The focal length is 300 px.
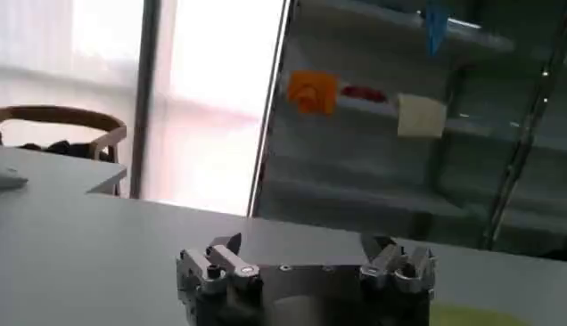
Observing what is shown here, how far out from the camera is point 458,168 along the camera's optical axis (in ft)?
5.135

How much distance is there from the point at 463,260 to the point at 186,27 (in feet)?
5.318

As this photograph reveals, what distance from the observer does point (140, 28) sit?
1590mm

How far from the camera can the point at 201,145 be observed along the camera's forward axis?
171.2 cm

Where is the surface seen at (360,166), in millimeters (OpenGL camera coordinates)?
(411, -17, -1574)

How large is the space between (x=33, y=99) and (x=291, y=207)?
5.152 feet

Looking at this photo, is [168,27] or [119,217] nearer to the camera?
[119,217]

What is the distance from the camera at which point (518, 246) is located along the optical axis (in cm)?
169.3

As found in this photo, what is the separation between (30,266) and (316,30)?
1.395 metres

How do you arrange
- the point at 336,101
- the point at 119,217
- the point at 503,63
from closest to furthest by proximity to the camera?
the point at 119,217, the point at 336,101, the point at 503,63

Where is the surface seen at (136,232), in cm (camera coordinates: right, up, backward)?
(-24.5, -11.5, -48.7)

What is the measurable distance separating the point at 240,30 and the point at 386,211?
1258mm

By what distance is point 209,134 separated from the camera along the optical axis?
1697mm

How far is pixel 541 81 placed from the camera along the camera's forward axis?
1072 millimetres

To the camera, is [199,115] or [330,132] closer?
[330,132]

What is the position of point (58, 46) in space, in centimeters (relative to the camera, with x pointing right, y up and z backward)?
(-122.4, 63.1, -159.7)

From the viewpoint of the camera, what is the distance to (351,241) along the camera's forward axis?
603 millimetres

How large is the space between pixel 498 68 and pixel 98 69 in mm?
2064

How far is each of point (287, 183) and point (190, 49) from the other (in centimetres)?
98.1

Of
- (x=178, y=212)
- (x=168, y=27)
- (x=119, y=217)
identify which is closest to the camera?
(x=119, y=217)

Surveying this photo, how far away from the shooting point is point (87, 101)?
1.669 m

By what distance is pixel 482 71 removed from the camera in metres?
1.444

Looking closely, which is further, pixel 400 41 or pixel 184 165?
pixel 184 165
